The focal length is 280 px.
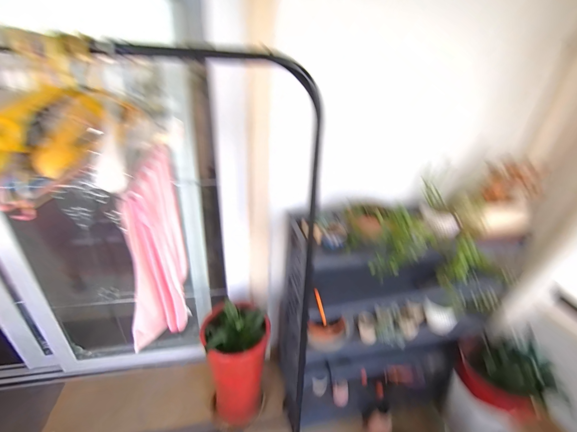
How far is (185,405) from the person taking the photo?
1.346 m

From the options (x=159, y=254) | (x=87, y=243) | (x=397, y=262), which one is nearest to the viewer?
(x=159, y=254)

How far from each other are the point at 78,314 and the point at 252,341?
1.241 meters

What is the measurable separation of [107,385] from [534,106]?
2316 mm

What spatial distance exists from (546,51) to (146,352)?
86.78 inches

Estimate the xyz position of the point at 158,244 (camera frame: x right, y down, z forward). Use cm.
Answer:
(-23.2, 5.1, 49.4)

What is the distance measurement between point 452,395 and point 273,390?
0.801 metres

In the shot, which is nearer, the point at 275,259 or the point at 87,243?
the point at 275,259

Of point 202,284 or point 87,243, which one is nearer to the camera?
point 202,284

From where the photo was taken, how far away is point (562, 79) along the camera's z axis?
1039 mm

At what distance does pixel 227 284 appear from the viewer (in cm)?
132.9

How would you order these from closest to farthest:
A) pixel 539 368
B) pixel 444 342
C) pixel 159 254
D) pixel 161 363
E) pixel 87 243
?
pixel 159 254 → pixel 539 368 → pixel 444 342 → pixel 161 363 → pixel 87 243

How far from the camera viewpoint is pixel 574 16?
0.946 meters

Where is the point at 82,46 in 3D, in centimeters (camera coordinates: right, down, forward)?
(-32.5, -26.7, 43.5)

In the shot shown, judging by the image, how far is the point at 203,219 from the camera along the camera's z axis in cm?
119.8

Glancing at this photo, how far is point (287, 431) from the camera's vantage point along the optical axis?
1164 mm

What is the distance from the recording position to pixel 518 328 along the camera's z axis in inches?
44.35

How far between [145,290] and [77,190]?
28.72 inches

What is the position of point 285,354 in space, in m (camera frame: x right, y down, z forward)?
(-0.017, 0.683, 1.365)

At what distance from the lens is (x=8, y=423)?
4.018 ft

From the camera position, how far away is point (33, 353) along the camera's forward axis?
4.534 ft

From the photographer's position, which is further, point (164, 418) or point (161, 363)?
point (161, 363)

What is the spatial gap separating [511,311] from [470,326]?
0.168 meters
